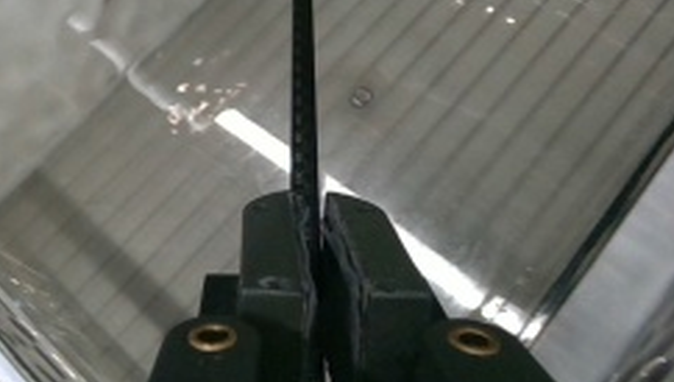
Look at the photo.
### In terms of distance from the camera, does the surface at (x=602, y=305) exceed the surface at (x=472, y=82)?
A: No
B: Yes
A

### Depth to the surface at (x=524, y=154), please.
A: 14 inches
B: 8 inches
C: 4 inches
B

### Would you say the surface at (x=154, y=291) or the surface at (x=661, y=40) is farther from the camera?
A: the surface at (x=154, y=291)
B: the surface at (x=661, y=40)
B

### Length of the straight line joining the surface at (x=602, y=305) and the surface at (x=639, y=62)?
A: 3 inches
B: 1 inch
C: 6 inches
D: 2 inches
A

### How far is the surface at (x=154, y=291) away from the surface at (x=472, y=82)?
A: 5 inches
B: 3 inches
C: 2 inches
A

### If you measured straight from the surface at (x=661, y=40) to the surface at (x=608, y=277) with a ruler, what would you get?
A: 5 inches
B: 2 inches
C: 1 inch
D: 3 inches
D

